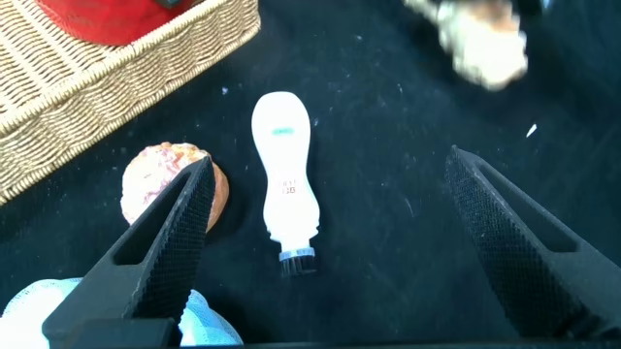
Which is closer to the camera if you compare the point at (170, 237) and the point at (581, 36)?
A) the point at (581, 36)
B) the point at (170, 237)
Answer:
B)
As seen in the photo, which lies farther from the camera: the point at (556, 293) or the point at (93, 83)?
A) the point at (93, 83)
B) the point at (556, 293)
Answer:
A)
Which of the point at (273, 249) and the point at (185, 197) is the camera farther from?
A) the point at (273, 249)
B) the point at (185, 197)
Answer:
A)
